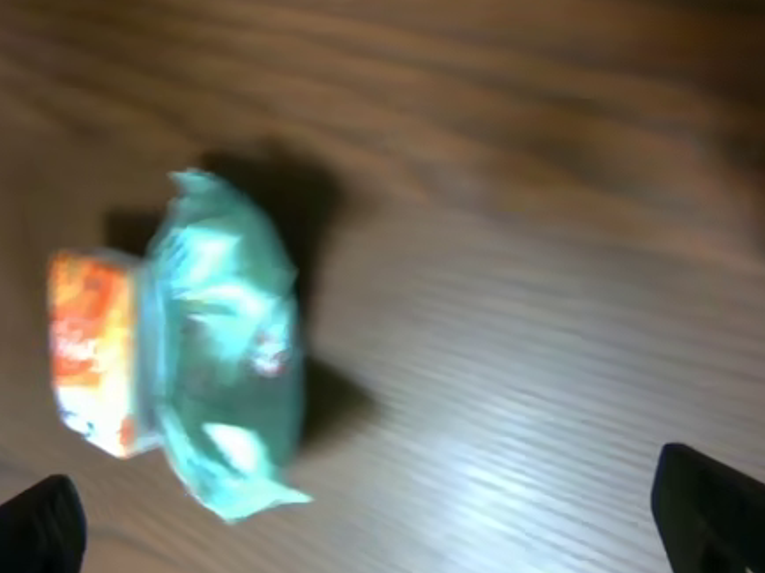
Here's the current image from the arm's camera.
depth order the orange patterned packet near column 92, row 279 vs the pale green packet near column 224, row 388 - farther	The orange patterned packet
object width the pale green packet near column 224, row 388	49 millimeters
the pale green packet near column 224, row 388 end-to-end length	114 millimeters
